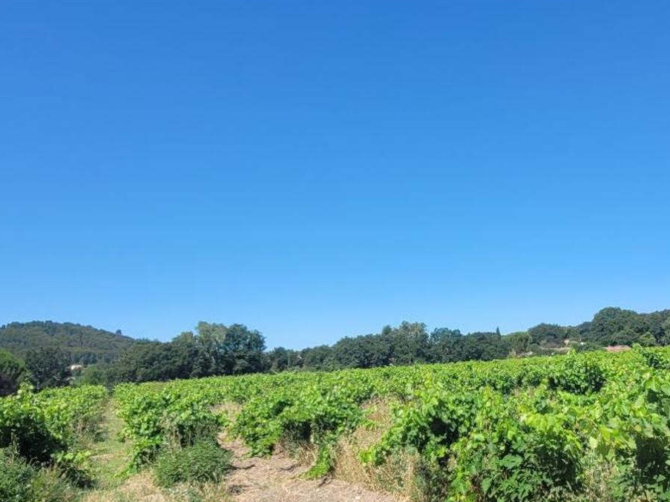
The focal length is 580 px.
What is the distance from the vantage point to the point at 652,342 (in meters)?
49.9

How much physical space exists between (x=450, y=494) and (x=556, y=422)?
5.99 ft

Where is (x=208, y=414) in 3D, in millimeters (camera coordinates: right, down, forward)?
(-2902, 4026, 14216)

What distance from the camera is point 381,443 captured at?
24.7 ft

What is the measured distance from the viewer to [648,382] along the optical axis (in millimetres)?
4628

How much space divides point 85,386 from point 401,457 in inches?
1773

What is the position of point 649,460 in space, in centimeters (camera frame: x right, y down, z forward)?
(221, 147, 361)

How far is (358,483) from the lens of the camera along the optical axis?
28.5ft

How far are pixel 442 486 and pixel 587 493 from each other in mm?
2147

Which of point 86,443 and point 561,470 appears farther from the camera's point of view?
point 86,443

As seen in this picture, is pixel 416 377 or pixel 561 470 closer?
pixel 561 470

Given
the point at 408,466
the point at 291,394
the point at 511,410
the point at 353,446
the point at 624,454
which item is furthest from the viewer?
the point at 291,394

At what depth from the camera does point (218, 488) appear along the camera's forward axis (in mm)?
9478

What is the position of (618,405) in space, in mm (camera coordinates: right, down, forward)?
(2649, 1441, 4899)

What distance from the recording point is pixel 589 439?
4625 millimetres

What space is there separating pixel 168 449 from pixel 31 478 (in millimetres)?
2954

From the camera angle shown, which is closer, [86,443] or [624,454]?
[624,454]

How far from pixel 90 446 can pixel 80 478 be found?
6871 millimetres

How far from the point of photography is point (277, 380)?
34.5 m

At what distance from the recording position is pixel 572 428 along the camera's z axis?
531 centimetres

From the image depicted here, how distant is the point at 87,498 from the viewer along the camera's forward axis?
33.0 feet

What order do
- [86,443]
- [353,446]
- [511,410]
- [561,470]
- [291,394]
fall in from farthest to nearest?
1. [86,443]
2. [291,394]
3. [353,446]
4. [511,410]
5. [561,470]

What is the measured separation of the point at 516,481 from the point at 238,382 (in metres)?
34.1
